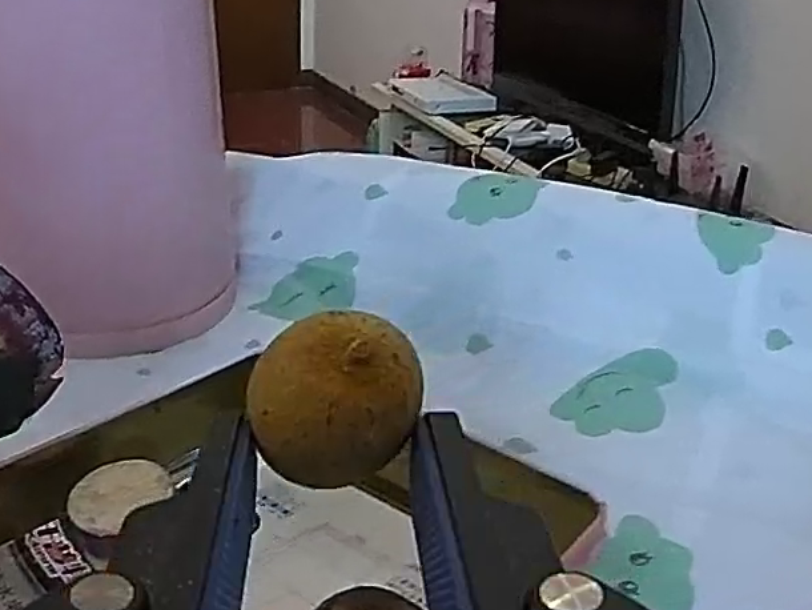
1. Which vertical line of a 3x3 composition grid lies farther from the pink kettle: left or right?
right
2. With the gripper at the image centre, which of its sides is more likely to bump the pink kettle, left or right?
left
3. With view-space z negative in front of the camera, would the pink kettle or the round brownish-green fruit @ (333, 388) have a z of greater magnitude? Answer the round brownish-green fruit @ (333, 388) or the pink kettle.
the pink kettle
